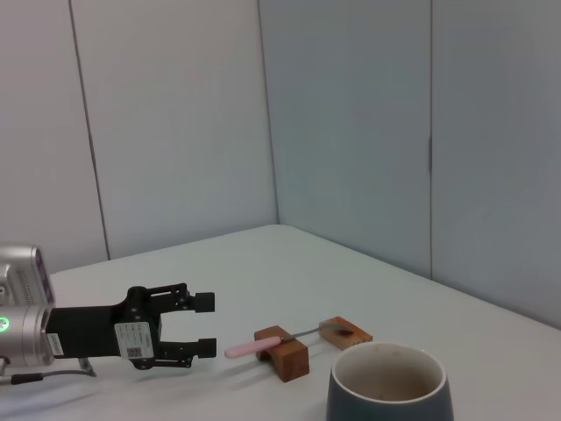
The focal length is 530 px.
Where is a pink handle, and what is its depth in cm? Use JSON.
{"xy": [238, 351], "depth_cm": 51.6}
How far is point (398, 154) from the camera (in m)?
0.749
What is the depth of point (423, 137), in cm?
70.0
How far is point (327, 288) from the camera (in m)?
0.741
